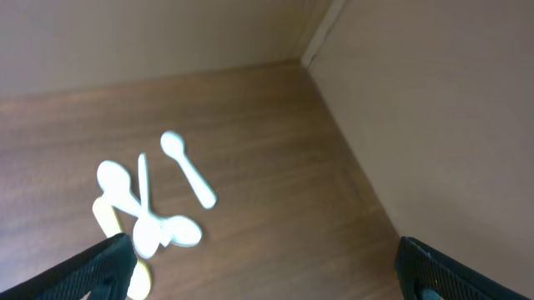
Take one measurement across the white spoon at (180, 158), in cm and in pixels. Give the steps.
Actual size ≈ 15.8 cm
Edge pixels: (165, 131), (209, 207)
Size in the image = √((209 − 165)² + (207 − 131)²) = 88 px
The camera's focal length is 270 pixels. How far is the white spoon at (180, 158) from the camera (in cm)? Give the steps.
Distance = focal length × actual size / size in the image = 270 × 15.8 / 88 = 48.5 cm
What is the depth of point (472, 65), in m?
0.36
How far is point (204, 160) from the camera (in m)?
0.48
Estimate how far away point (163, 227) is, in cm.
41.0
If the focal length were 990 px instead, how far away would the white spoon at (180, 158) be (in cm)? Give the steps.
Distance = focal length × actual size / size in the image = 990 × 15.8 / 88 = 177.8 cm
